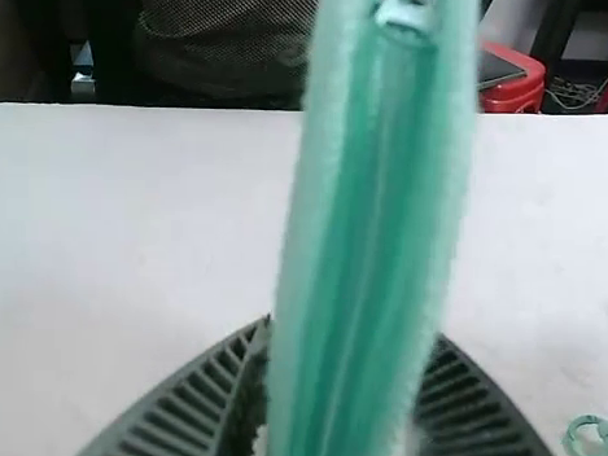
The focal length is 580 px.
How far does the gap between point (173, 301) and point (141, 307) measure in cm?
1.6

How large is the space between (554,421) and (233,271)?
18.4 centimetres

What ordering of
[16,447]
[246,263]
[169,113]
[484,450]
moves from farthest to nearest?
[169,113] → [246,263] → [16,447] → [484,450]

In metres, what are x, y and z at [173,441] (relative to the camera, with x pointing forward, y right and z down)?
(0.092, -0.020, 0.033)

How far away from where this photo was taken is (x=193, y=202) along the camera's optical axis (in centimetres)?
38.8

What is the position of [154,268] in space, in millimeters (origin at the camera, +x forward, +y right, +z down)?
(339, -86, 23)

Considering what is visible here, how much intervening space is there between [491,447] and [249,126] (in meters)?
0.40

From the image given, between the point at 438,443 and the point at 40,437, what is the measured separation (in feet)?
0.70

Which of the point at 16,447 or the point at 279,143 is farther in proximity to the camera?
the point at 279,143

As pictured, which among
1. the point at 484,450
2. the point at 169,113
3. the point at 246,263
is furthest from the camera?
the point at 169,113

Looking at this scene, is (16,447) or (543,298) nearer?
(16,447)

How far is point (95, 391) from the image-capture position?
271mm

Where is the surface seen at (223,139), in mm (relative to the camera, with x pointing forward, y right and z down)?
(447, -61, -68)

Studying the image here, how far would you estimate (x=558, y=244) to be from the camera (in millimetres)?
394

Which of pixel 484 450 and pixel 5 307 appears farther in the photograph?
pixel 5 307

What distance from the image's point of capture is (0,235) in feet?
1.17

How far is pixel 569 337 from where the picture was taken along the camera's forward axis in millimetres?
334

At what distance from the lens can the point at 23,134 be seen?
1.455 feet

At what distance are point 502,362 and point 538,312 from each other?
50mm

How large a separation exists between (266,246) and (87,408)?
137 millimetres

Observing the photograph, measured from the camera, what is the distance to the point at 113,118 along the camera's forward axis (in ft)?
1.52

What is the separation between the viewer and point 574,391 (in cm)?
30.5

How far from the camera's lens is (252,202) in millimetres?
389
